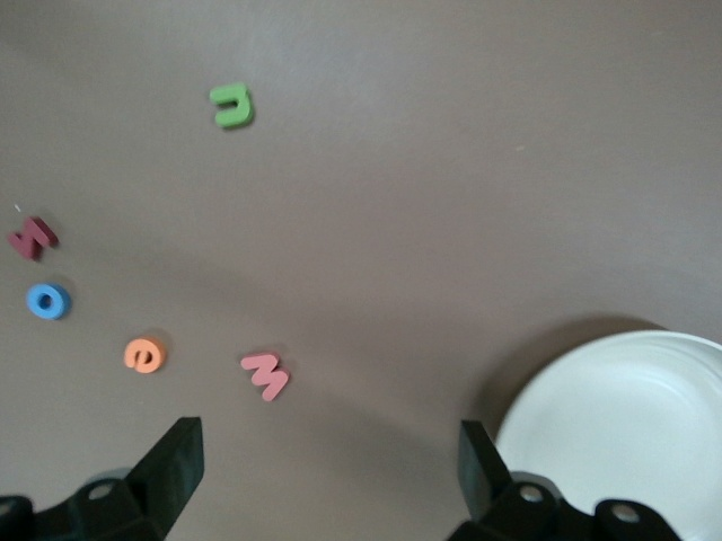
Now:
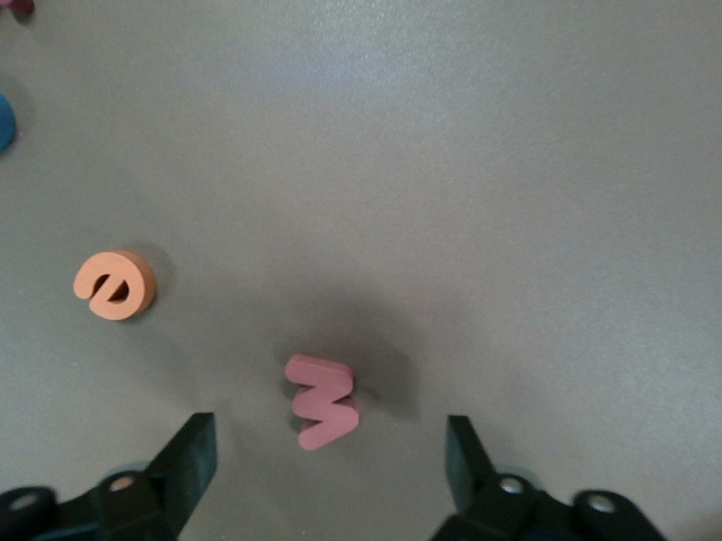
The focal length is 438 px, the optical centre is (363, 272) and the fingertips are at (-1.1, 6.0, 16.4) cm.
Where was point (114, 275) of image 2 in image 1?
[142, 350]
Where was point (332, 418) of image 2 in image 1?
[274, 380]
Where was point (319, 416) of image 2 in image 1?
[267, 381]
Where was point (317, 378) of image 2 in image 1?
[258, 362]
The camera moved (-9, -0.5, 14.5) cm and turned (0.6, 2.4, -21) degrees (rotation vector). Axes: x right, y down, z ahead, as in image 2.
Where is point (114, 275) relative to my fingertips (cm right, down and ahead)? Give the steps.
Same point in image 1: (142, 350)
Lens distortion: small, but the point shifts too little to triangulate reliably
Estimated depth ~ 15.8 cm
Right of the camera = (x - centre x) * depth / focal length = (114 - 363) * 15.8 / 438 = -9.0 cm
Down from the camera = (y - centre y) * depth / focal length = (275 - 272) * 15.8 / 438 = 0.1 cm
Offset = (right, down, depth) - fingertips = (-9.0, 0.1, 15.8) - (-1.1, 6.0, 16.4) = (-7.9, -5.9, -0.6) cm
Between the fingers? no
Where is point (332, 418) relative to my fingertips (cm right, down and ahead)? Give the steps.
Same point in image 1: (274, 380)
Lens distortion: small
Without the rotation = (274, 380) rotated by (-0.6, -2.4, 21) degrees = (221, 343)
Parallax in x = 221 - 332 = -111 px
Pixels from centre = 221 - 363 = -142 px
Depth = (focal length * move right - pixels from centre * move ahead) / parallax = (438 * (-9) - (-142) * 14.5) / (-111) = (-3942 - (-2059)) / (-111) = -1883 / (-111) = 17.0 cm
Right of the camera = (x - centre x) * depth / focal length = (332 - 363) * 17.0 / 438 = -1.2 cm
Down from the camera = (y - centre y) * depth / focal length = (418 - 272) * 17.0 / 438 = 5.7 cm
Offset = (right, down, depth) - fingertips = (-1.2, 5.7, 17.0) - (-1.1, 6.0, 16.4) = (-0.1, -0.3, 0.6) cm
Between the fingers? maybe
